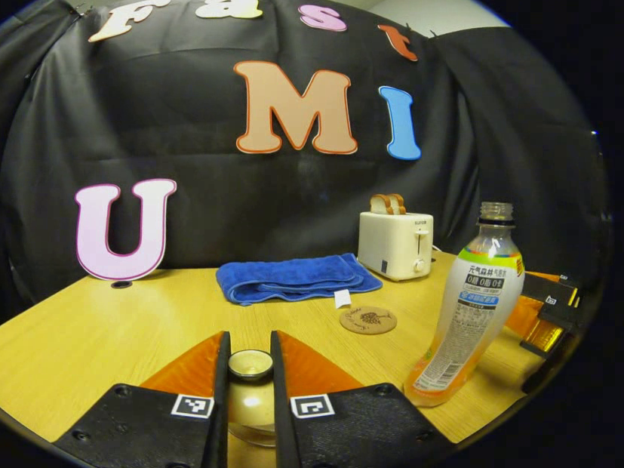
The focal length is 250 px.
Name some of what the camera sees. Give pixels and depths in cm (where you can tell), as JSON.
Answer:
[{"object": "white toaster", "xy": [394, 242], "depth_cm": 55.8}, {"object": "round coaster", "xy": [367, 320], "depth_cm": 36.2}, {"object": "folded blue towel", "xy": [294, 278], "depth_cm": 48.8}, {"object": "uncapped water bottle", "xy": [471, 314]}, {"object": "teacup lid", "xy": [250, 365], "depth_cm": 11.2}]

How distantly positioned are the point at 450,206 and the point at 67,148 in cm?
148.9

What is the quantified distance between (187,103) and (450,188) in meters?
1.09

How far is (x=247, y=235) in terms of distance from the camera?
2.194ft

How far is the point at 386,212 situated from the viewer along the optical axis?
0.63 metres

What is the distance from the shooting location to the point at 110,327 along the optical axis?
0.794 feet

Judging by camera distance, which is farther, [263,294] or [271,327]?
[263,294]

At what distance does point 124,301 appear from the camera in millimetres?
342

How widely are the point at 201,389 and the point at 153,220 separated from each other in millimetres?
592

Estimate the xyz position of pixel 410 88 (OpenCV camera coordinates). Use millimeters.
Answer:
(472, -676, 801)

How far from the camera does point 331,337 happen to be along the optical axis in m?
0.32

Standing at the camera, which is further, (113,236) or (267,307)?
(113,236)

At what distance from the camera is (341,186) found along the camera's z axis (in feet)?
2.43

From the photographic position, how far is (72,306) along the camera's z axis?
257mm

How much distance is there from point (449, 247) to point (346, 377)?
114.0 centimetres

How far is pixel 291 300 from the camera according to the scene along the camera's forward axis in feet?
1.44

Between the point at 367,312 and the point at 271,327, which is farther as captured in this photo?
the point at 367,312

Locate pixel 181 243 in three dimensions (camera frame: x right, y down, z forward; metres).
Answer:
(-0.360, 0.032, 0.601)
